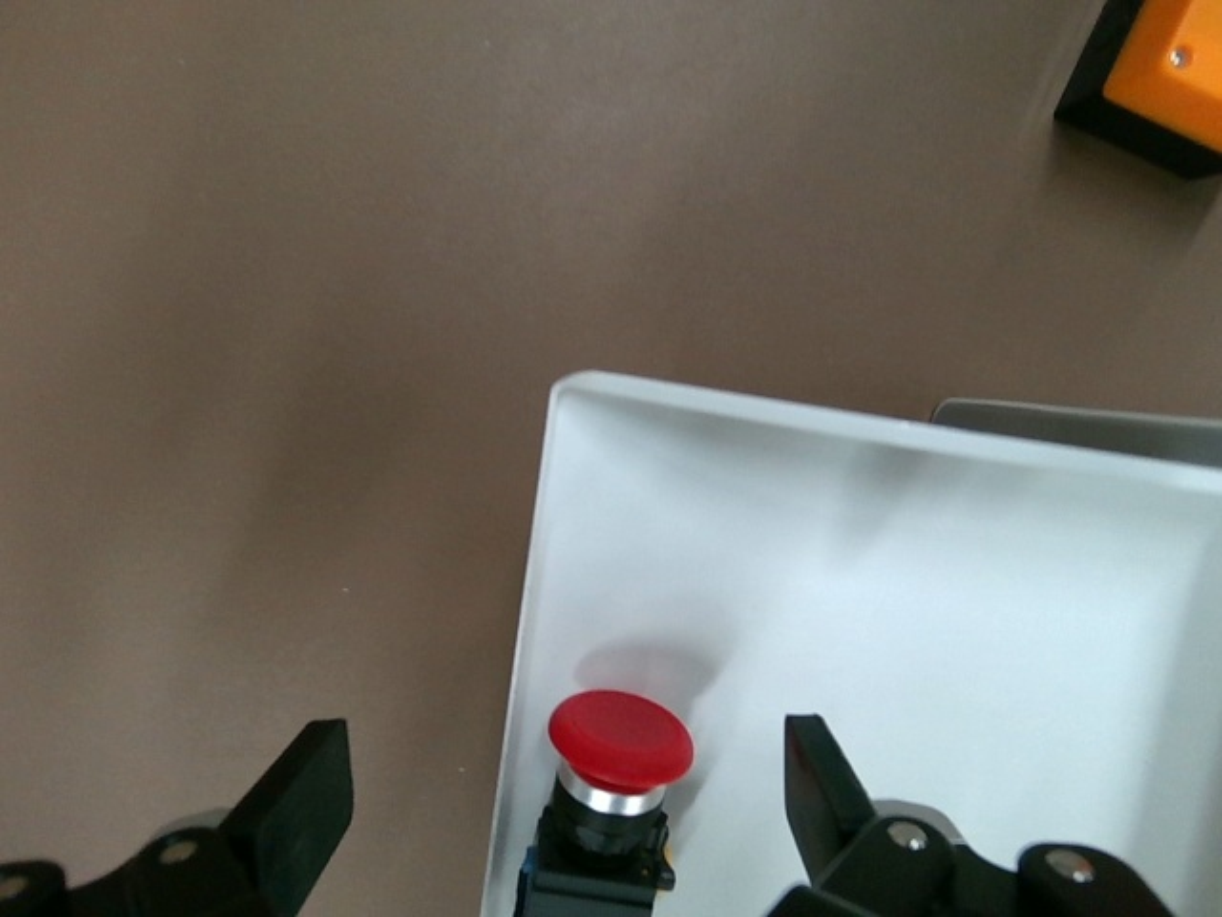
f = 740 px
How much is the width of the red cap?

around 0.038 m

